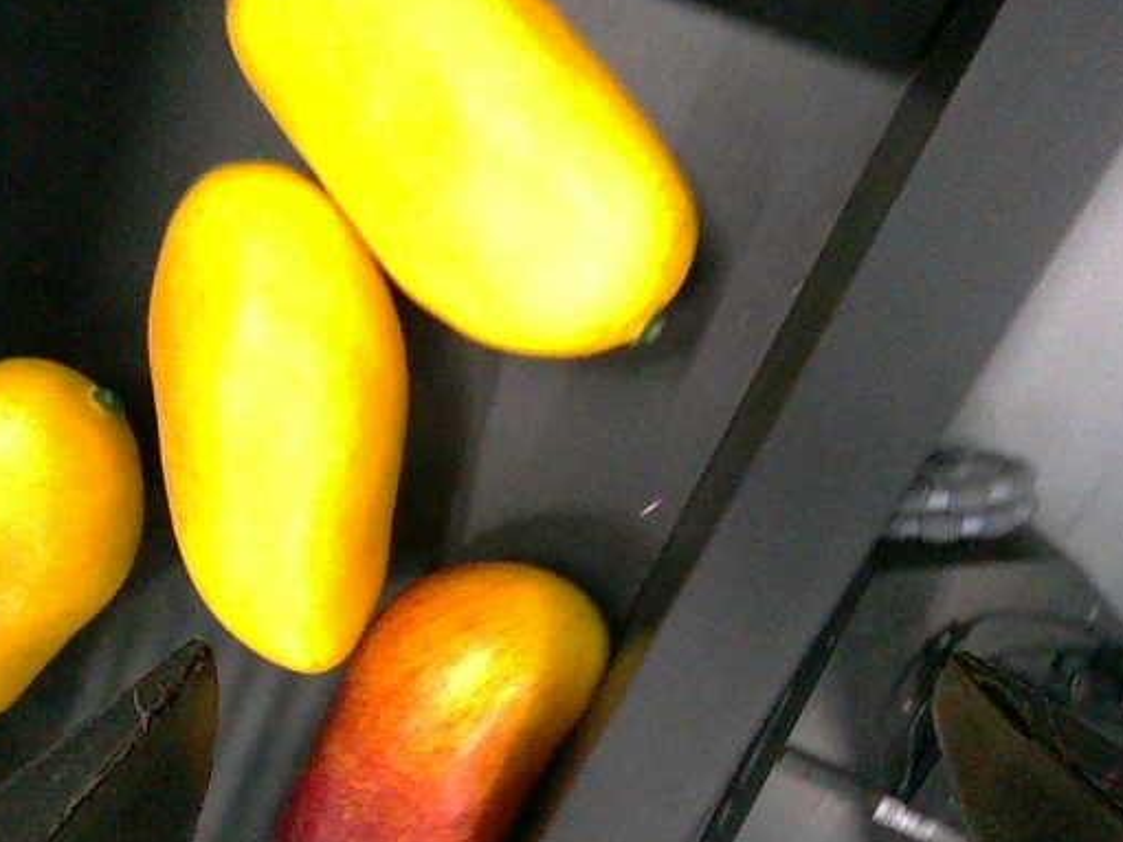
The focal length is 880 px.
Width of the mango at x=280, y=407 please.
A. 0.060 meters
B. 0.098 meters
A.
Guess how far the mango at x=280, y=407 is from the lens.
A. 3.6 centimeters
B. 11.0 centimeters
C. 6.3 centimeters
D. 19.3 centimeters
D.
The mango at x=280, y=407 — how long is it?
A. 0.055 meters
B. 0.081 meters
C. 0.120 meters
C.
